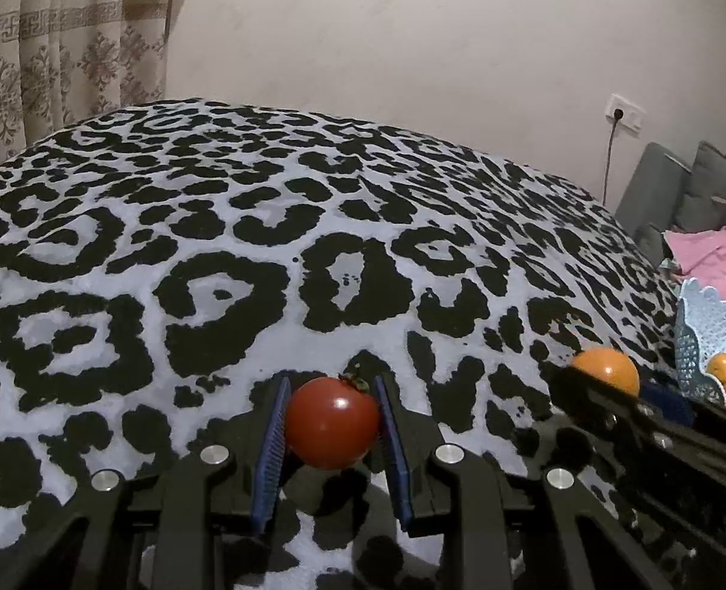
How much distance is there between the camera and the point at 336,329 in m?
0.19

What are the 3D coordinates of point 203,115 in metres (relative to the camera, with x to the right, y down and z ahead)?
(-0.176, -0.203, 0.351)

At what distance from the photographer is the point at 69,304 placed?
14.7 centimetres

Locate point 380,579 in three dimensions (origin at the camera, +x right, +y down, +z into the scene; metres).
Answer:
(0.009, 0.103, 0.105)

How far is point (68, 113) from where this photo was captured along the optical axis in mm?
551

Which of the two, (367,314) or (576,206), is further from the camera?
(576,206)

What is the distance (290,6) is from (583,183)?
114.3 cm

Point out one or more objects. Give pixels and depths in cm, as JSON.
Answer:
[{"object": "red tomato", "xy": [333, 422], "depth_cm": 9.9}, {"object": "leopard-print cloth", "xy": [216, 278], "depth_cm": 18.7}, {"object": "orange", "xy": [605, 368], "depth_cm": 13.0}]

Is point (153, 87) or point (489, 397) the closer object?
point (489, 397)

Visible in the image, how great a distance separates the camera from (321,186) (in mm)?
282

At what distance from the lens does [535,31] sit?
0.82 m

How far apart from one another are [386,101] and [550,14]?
0.63 m

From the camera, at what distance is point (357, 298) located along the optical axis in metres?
0.20

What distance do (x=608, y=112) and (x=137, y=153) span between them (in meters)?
1.38

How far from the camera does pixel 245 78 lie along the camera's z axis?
0.95 m

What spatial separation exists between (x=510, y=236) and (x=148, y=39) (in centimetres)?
114.8

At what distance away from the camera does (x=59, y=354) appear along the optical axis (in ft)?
0.42

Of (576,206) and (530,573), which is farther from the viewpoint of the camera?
(576,206)
